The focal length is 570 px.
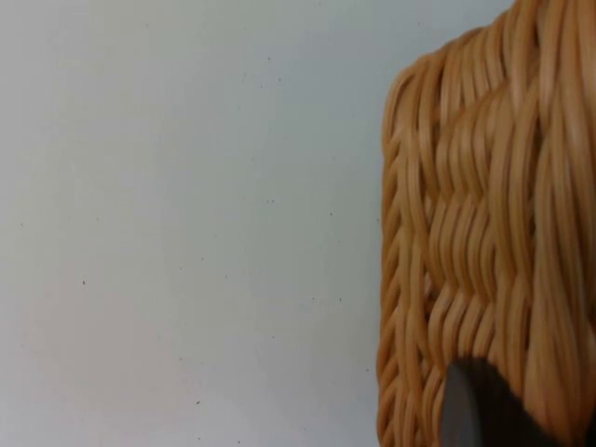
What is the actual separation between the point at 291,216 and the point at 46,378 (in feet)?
0.380

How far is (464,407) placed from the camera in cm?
10.2

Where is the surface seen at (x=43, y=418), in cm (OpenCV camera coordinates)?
(-9.3, 6.7, 20.8)

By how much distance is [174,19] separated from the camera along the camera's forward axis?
8.81 inches

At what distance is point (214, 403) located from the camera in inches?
9.45

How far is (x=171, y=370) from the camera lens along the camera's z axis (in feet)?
0.759

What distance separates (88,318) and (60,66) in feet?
0.302

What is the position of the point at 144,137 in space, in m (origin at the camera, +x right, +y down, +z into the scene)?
(-0.061, -0.038, 0.223)

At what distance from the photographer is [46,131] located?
0.206 metres

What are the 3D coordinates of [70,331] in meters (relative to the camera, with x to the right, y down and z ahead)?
(-0.085, 0.036, 0.212)

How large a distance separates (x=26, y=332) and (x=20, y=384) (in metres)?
0.018

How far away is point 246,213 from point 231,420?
88mm

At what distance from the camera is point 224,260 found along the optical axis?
0.792 feet

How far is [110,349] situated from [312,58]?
150mm

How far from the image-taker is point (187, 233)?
0.234 meters

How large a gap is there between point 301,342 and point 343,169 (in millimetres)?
81

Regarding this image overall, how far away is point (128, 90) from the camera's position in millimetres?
218

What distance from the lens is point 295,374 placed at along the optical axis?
0.842ft
